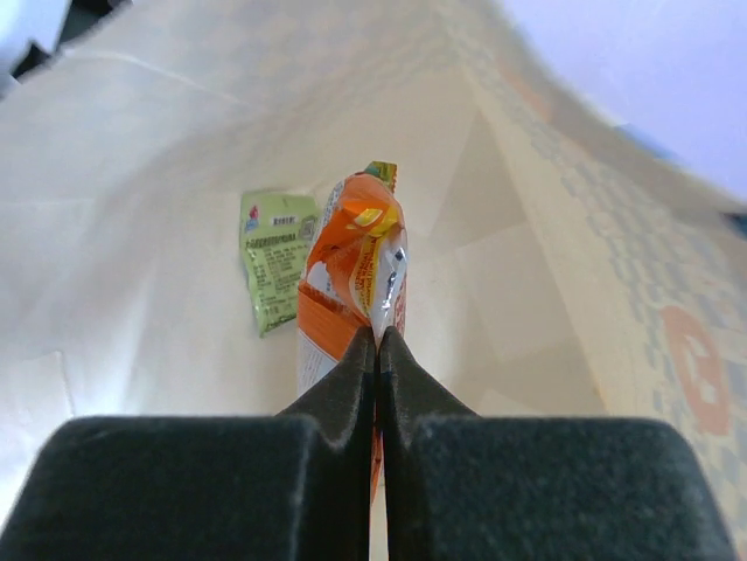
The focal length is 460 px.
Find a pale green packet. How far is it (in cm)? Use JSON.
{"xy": [278, 221], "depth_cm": 35.4}
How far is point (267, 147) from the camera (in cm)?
36.6
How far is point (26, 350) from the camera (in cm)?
24.7
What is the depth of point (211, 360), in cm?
30.5
